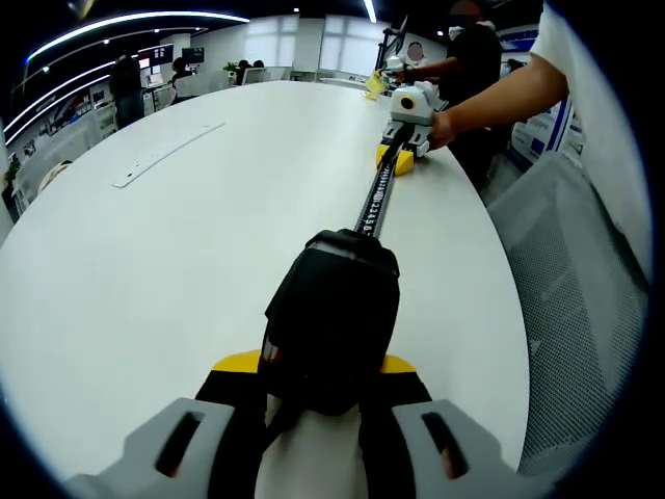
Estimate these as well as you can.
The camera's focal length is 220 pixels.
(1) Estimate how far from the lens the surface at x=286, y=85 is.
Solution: 1058 mm.
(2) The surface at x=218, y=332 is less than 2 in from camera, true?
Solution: Nope.
